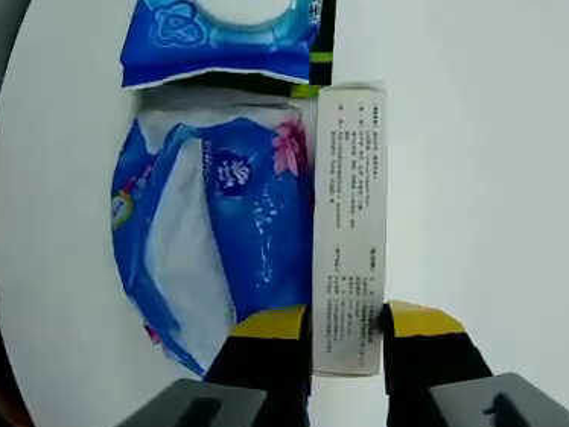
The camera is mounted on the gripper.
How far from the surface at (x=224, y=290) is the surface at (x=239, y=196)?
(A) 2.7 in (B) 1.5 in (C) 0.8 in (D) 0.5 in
B
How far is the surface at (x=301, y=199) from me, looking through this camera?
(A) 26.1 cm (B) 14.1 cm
B
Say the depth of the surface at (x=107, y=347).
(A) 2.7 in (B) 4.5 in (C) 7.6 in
C
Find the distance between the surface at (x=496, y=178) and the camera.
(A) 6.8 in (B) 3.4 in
A
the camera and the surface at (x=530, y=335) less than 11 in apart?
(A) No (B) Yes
B
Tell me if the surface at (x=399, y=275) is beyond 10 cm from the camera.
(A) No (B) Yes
B
